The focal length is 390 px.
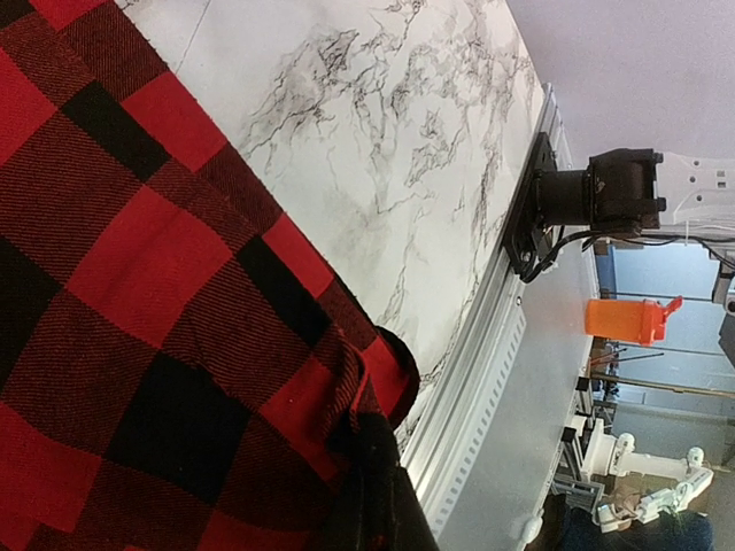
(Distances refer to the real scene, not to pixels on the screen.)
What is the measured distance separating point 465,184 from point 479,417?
0.209 metres

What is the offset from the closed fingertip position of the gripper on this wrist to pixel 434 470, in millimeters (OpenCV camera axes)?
(48, 98, 194)

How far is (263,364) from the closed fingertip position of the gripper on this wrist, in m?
0.070

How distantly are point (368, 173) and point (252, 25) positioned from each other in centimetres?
10.2

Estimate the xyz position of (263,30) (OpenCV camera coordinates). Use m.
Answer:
(-0.053, -0.121, 0.153)

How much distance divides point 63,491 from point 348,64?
0.239 m

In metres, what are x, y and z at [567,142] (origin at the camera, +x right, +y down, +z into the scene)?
(0.311, -0.226, 0.543)

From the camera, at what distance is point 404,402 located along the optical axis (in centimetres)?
21.9

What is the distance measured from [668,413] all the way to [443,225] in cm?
474.2

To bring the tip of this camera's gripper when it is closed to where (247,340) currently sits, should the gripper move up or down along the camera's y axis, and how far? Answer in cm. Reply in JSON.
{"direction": "up", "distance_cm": 3.1}

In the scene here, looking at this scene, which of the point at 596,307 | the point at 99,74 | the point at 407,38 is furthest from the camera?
the point at 596,307

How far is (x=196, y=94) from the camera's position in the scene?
0.135m

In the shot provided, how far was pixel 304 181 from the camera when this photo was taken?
18.0 centimetres

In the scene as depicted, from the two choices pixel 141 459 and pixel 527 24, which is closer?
pixel 141 459

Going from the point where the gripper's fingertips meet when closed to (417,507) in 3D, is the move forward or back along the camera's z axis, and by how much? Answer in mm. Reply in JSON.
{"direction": "back", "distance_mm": 22}

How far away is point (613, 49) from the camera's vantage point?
1.263 ft

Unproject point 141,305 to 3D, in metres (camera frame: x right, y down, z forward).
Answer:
(-0.079, 0.008, 0.115)

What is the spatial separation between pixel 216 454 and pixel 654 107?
629 millimetres

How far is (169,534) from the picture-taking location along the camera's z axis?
0.115 m

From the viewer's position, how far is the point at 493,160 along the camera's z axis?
12.91 inches

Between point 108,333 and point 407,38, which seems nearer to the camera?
point 108,333

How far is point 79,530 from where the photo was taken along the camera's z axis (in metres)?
0.090

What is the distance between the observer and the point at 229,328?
0.137 m

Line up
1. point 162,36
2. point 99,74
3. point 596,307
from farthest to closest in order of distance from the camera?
1. point 596,307
2. point 162,36
3. point 99,74

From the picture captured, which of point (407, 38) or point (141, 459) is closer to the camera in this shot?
point (141, 459)

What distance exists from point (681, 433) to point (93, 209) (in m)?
4.911

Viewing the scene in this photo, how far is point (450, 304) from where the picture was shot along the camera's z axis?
0.930 feet
